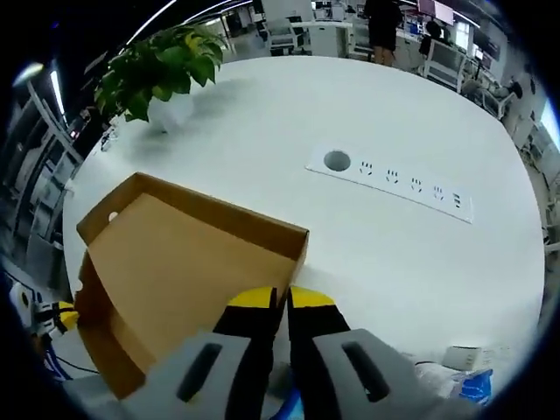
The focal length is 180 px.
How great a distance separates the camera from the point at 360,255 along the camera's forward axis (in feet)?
0.629

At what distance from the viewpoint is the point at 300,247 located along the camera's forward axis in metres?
0.156

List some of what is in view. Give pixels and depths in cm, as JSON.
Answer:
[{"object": "lid", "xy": [188, 262], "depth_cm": 16.7}]

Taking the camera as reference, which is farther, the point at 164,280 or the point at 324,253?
the point at 324,253

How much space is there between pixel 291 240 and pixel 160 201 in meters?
0.206

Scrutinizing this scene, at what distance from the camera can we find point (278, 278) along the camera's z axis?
0.155 m

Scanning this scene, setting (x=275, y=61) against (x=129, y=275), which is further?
(x=275, y=61)

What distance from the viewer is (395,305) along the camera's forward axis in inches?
6.06

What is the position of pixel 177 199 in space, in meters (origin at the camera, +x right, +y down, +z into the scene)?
(-0.130, -0.010, 0.206)

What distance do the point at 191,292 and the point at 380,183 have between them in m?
0.266

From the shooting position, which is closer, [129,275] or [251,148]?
[129,275]

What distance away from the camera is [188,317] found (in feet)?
0.419

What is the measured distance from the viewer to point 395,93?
34.8 cm

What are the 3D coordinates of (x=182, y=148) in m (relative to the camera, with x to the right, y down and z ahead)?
(-0.224, -0.133, 0.362)

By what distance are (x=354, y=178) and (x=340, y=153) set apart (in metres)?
0.052

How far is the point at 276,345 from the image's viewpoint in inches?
6.19

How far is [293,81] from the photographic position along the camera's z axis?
431 mm

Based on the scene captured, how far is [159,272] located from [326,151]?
282 millimetres
